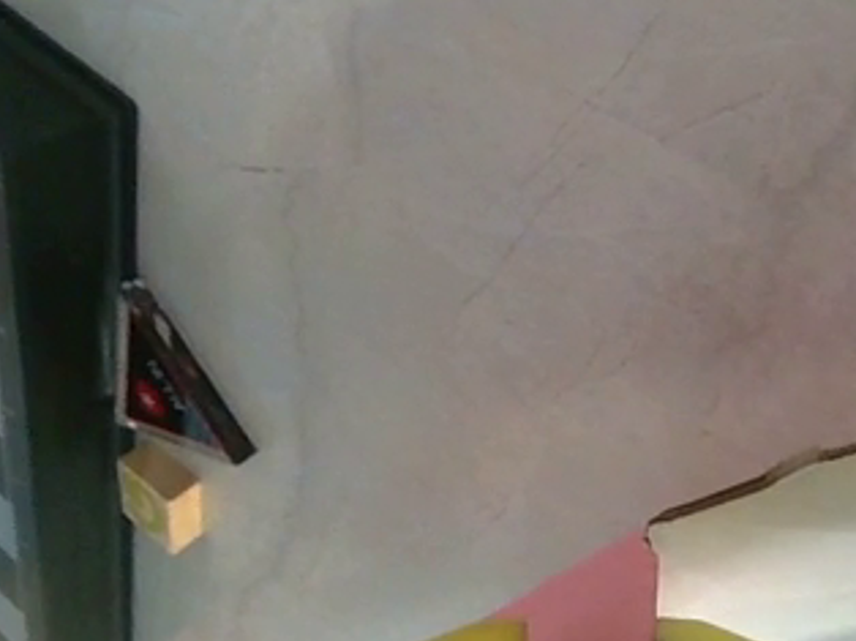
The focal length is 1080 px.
**Question:** If each half of the frame held a separate inventory, which half's inventory, right or left, would contain the small wooden block near 162,489?
(A) left
(B) right
**Answer:** (A) left

**Question:** Suppose the robot wants the small wooden block near 162,489 dead centre in its view. Should it rotate the camera left or right?
(A) left
(B) right
**Answer:** (A) left

